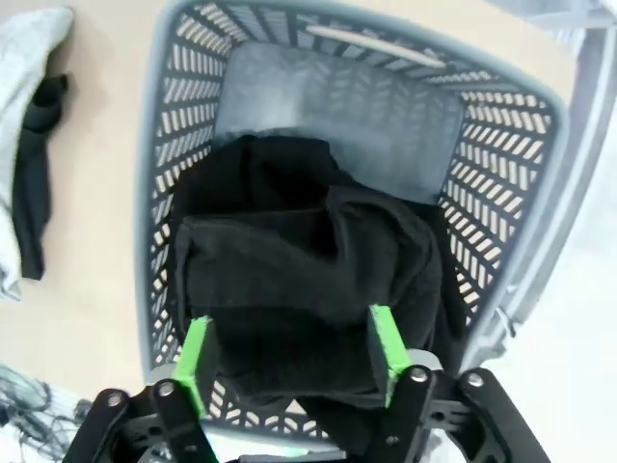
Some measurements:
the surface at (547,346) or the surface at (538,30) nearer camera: the surface at (538,30)
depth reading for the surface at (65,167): 28.3 cm
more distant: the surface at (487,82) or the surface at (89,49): the surface at (89,49)
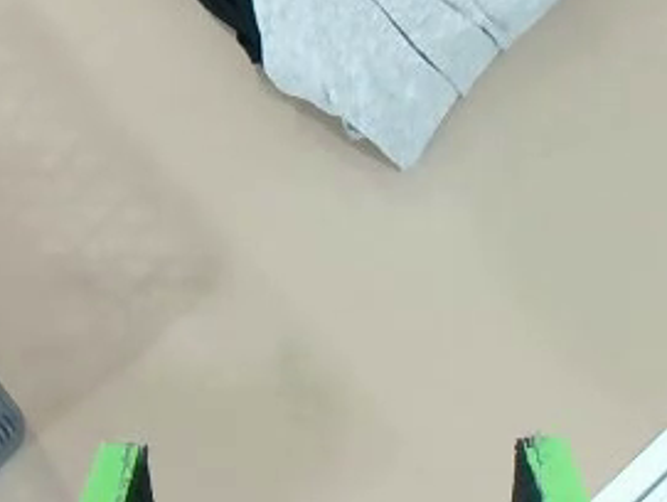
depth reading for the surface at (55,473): 45.0 cm
